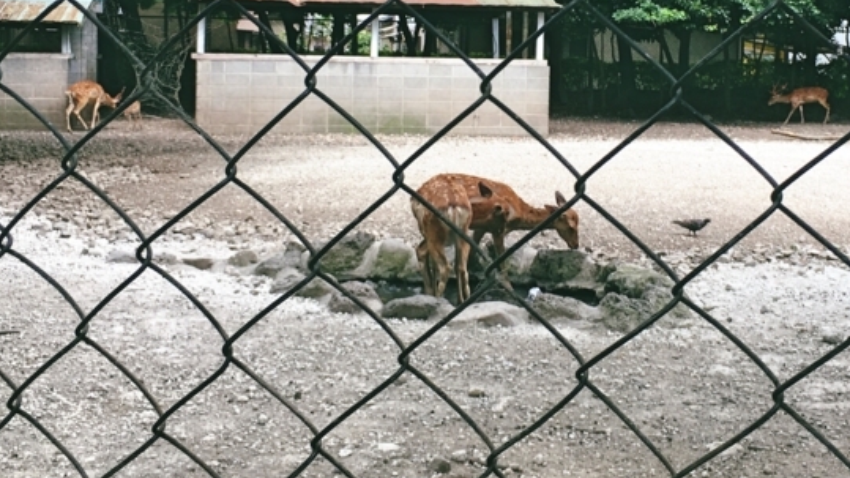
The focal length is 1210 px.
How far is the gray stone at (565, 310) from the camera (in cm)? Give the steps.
Opposite edges: (532, 306), (600, 309)
Actual span: about 28.6 cm
Span in pixels = sqrt((600 - 532)^2 + (309 - 306)^2) = 68 px
Depth = focal length * actual span / span in pixels = 1210 * 28.6 / 68 = 508.9 cm
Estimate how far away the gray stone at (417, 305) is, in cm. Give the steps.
Opposite edges: (381, 308), (454, 308)
Actual span: about 29.6 cm
Span in pixels = 454 - 381 = 73 px
Depth = focal length * actual span / span in pixels = 1210 * 29.6 / 73 = 490.6 cm
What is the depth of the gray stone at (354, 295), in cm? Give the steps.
Opposite edges: (327, 303), (381, 303)
Actual span: about 24.0 cm
Span in pixels = 381 - 327 = 54 px
Depth = focal length * actual span / span in pixels = 1210 * 24.0 / 54 = 537.8 cm
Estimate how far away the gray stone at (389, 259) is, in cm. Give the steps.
Opposite edges: (352, 270), (419, 273)
Actual span: about 30.7 cm
Span in pixels = sqrt((419 - 352)^2 + (273 - 270)^2) = 67 px
Depth = focal length * actual span / span in pixels = 1210 * 30.7 / 67 = 554.4 cm
